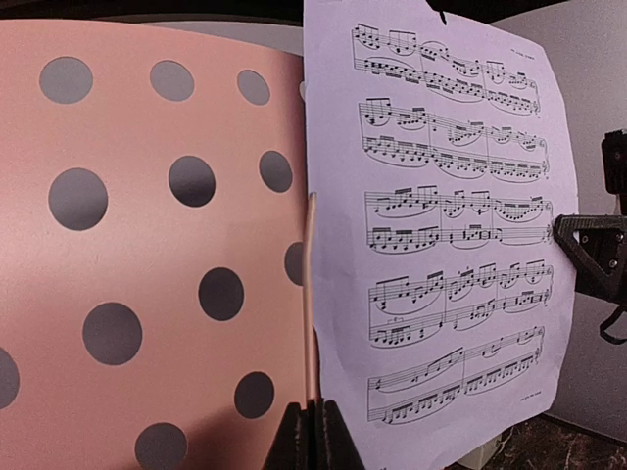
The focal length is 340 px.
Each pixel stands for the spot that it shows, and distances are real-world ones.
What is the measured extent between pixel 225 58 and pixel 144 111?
5.0 cm

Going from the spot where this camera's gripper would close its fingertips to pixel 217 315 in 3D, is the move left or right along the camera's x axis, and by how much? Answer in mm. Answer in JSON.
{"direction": "left", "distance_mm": 35}

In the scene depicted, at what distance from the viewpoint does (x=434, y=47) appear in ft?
0.57

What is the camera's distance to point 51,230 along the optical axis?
3.06 inches

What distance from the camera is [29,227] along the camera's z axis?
0.239ft

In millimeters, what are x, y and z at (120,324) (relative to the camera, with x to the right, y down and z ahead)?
(-58, 27, 91)

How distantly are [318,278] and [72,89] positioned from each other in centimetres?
12.9

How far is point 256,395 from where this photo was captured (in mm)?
125

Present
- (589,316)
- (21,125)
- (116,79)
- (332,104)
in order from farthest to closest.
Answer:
(589,316)
(332,104)
(116,79)
(21,125)

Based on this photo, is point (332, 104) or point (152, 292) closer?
point (152, 292)

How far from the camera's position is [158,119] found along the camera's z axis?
0.354ft

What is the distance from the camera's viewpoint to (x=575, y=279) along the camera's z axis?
0.20 metres

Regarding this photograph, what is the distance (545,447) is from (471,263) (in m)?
0.70

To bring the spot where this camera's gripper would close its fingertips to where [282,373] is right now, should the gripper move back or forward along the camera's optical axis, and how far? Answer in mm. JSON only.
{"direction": "forward", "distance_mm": 44}

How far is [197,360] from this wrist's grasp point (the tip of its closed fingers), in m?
0.05

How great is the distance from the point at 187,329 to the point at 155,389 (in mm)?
24

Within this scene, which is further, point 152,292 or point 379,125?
point 379,125

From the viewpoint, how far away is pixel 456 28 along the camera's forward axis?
177 millimetres

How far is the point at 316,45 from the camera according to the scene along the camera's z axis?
155mm

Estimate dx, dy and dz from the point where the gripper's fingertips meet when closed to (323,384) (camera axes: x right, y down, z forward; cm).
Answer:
(0.6, 1.5, 5.3)

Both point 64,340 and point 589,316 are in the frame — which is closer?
point 64,340

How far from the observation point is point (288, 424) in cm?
7.5

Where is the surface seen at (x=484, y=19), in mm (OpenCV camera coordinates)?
(421, -511, 597)

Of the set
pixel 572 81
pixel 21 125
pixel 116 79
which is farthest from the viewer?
pixel 572 81

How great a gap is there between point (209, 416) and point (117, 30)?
149mm

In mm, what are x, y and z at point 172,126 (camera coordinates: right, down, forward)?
(-48, -40, 112)

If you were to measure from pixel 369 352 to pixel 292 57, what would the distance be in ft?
0.53
